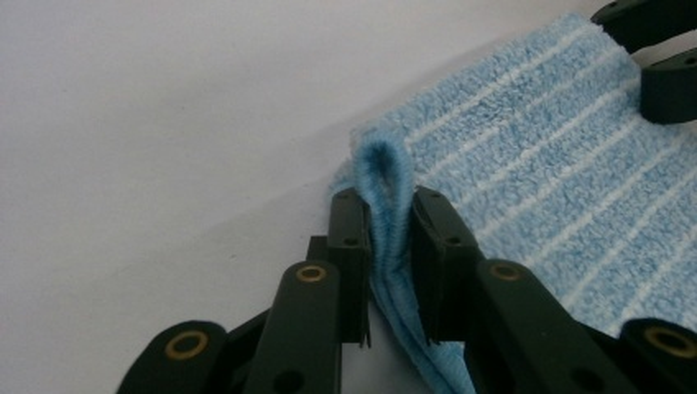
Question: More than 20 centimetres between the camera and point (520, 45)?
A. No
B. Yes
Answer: A. No

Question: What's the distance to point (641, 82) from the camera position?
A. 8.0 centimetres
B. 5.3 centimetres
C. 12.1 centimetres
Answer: C. 12.1 centimetres

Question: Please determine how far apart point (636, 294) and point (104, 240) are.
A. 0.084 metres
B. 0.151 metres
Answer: B. 0.151 metres

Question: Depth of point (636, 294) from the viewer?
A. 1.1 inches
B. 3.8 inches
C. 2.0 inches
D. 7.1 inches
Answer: B. 3.8 inches

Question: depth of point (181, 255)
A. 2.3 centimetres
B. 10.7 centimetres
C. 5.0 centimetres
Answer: B. 10.7 centimetres

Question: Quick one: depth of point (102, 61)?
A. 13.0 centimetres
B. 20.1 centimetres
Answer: A. 13.0 centimetres

